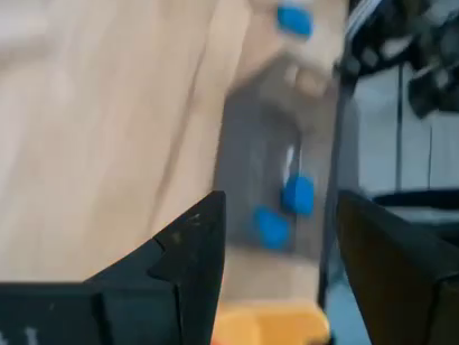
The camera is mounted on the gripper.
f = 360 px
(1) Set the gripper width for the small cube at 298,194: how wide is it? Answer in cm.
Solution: ~3.7 cm
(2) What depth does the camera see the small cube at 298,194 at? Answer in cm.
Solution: ~40.3 cm
